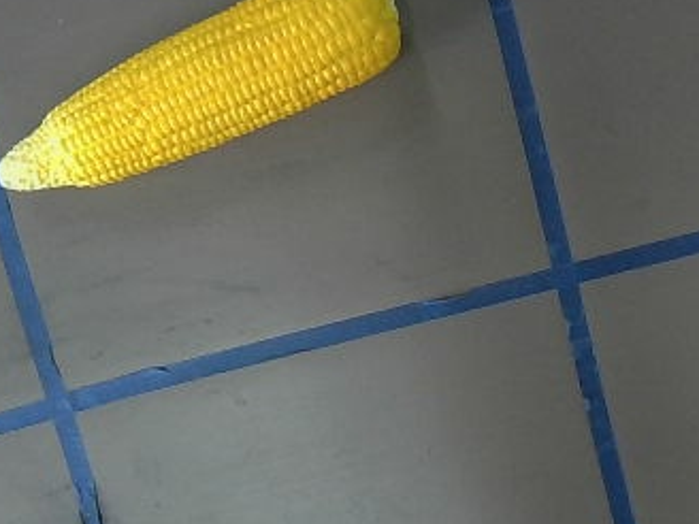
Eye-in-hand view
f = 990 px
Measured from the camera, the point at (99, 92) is 40.8 cm away.
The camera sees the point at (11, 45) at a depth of 44.4 cm.
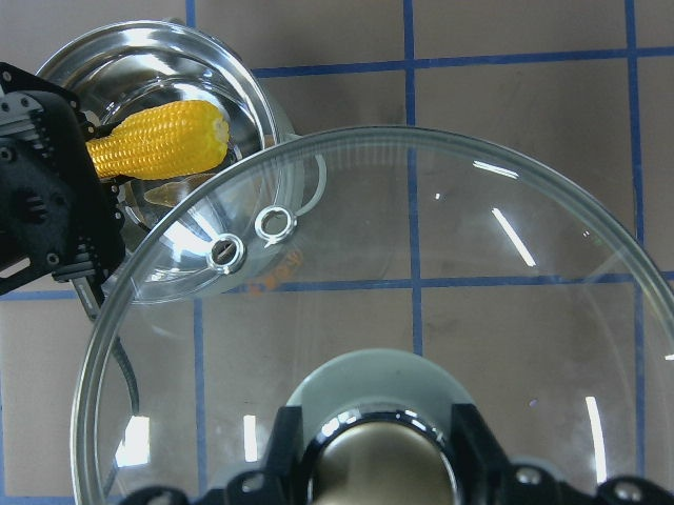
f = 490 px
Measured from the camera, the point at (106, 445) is 20.5 cm away.
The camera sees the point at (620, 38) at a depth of 50.8 cm.
